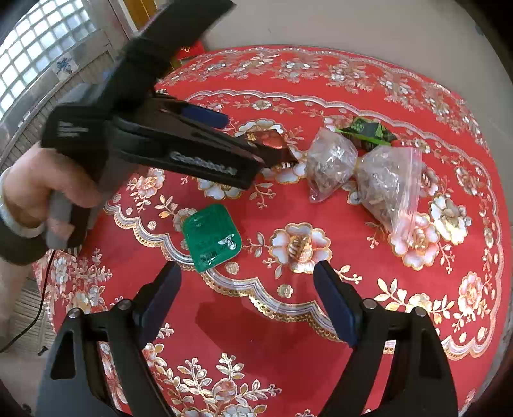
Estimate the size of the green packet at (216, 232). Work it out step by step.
Actual span ≈ 4.3 cm
Opposite edges: (188, 247), (234, 224)
Span in the image = √((234 - 188)² + (247 - 224)²) = 51 px
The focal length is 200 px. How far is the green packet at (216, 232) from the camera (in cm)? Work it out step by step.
Distance = focal length × actual span / span in the image = 200 × 4.3 / 51 = 16.9 cm
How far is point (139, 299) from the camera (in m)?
0.074
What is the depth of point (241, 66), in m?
0.359
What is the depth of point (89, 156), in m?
0.069
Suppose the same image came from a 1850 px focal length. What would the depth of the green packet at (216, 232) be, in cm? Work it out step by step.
Distance = focal length × actual span / span in the image = 1850 × 4.3 / 51 = 156.0 cm
